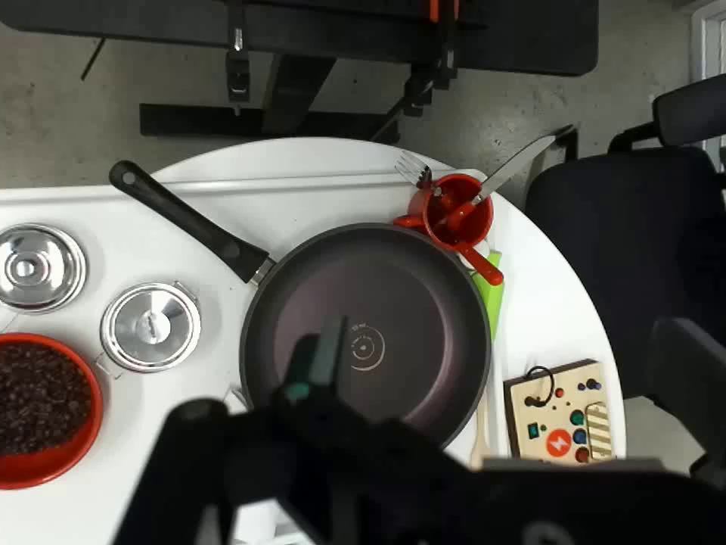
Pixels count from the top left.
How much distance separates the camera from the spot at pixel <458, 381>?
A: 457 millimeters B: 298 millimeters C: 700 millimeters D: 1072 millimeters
C
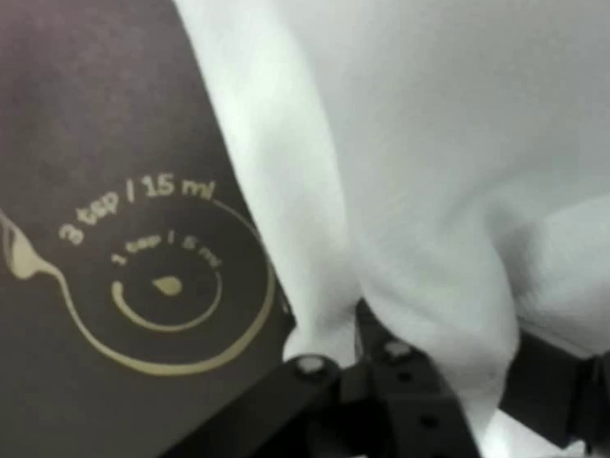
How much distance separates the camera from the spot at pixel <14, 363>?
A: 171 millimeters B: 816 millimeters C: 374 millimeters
A
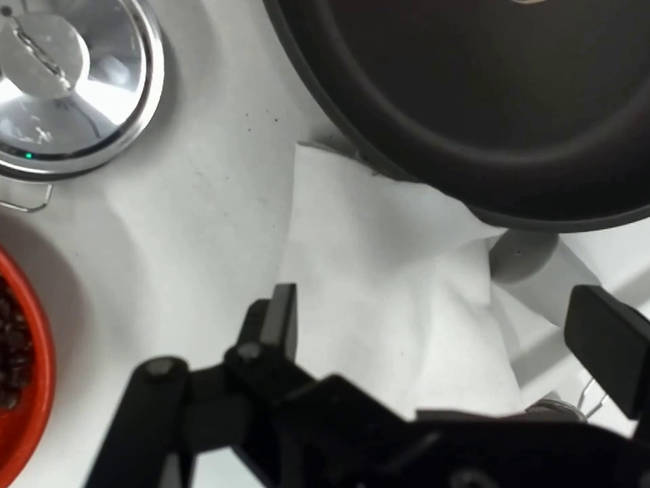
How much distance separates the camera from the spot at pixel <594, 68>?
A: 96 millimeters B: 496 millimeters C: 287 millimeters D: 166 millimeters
C
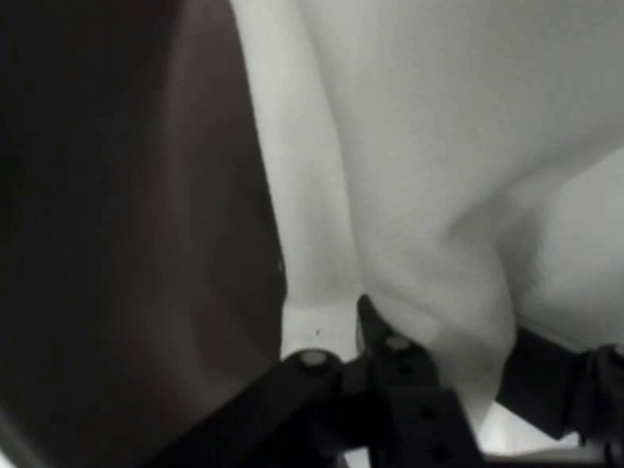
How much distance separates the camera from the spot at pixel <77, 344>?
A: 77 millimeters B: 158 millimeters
B
